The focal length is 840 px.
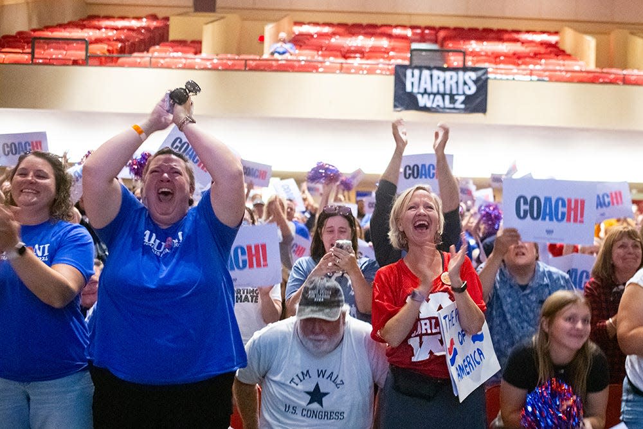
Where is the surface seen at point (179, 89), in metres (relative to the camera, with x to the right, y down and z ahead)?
(-0.46, -0.41, 2.76)

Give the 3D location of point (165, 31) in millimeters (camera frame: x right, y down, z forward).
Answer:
(-3199, -3760, 17328)

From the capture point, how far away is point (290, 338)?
3240 millimetres

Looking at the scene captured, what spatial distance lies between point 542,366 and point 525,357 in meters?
0.07

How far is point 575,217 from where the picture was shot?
4.24 m

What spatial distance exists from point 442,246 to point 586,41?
41.4ft

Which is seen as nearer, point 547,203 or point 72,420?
point 72,420

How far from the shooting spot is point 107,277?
104 inches

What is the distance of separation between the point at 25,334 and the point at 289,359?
0.96 meters

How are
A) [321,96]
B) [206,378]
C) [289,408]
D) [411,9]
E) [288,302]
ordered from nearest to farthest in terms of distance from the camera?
[206,378] → [289,408] → [288,302] → [321,96] → [411,9]

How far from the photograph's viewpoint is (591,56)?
14.9 metres

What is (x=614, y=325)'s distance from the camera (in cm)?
405

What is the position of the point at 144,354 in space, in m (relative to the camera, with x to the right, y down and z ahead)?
(-0.54, 0.42, 2.56)

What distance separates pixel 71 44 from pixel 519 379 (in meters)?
10.7

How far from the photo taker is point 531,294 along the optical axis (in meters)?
3.96

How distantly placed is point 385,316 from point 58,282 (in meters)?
1.12

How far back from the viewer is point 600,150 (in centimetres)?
1314

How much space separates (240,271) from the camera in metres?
4.24

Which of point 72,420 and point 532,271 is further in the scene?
point 532,271

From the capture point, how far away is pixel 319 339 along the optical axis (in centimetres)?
315

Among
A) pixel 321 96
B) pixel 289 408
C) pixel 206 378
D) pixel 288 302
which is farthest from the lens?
pixel 321 96

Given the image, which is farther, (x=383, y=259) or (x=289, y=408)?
(x=383, y=259)

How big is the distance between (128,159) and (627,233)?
2.84 m
